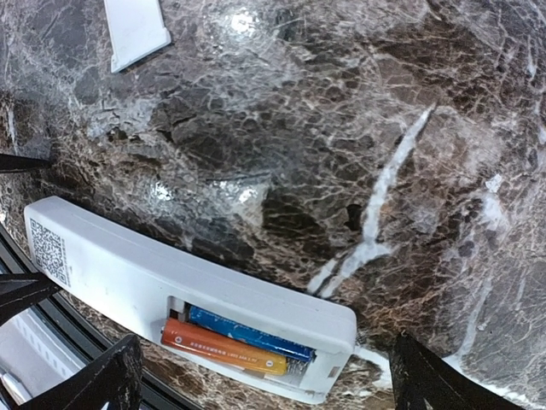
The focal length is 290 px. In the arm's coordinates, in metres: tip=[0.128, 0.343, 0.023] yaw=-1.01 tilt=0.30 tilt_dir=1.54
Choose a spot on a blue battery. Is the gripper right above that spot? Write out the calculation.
Blue battery: pixel (203, 318)
Going straight down, the gripper lands at: (266, 354)
Gap right in the picture ≈ -0.019 m
Gap up in the picture ≈ 0.017 m
Picture right, in the arm's axes = (cos(yaw), sin(yaw)) = (cos(-1.01), sin(-1.01)) = (0.532, -0.847)
Picture up, in the arm's axes = (-sin(yaw), cos(yaw)) = (0.847, 0.532)
Move = gap right * picture right + gap up * picture up = -0.019 * (0.532, -0.847) + 0.017 * (0.847, 0.532) = (0.004, 0.025) m
Goal = tip + move = (0.128, 0.343) + (0.004, 0.025) = (0.132, 0.368) m
Distance to move = sqrt(0.004^2 + 0.025^2) = 0.025 m
Lined up (within 0.02 m)? 0.025 >= 0.02, so no
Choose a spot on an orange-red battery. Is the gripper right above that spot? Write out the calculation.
Orange-red battery: pixel (184, 336)
Going straight down, the gripper lands at: (266, 354)
Gap right in the picture ≈ -0.025 m
Gap up in the picture ≈ 0.011 m
Picture right, in the arm's axes = (cos(yaw), sin(yaw)) = (cos(-1.01), sin(-1.01)) = (0.532, -0.847)
Picture up, in the arm's axes = (-sin(yaw), cos(yaw)) = (0.847, 0.532)
Move = gap right * picture right + gap up * picture up = -0.025 * (0.532, -0.847) + 0.011 * (0.847, 0.532) = (-0.004, 0.027) m
Goal = tip + move = (0.128, 0.343) + (-0.004, 0.027) = (0.124, 0.370) m
Distance to move = sqrt((-0.004)^2 + 0.027^2) = 0.027 m
Lined up (within 0.02 m)? 0.027 >= 0.02, so no
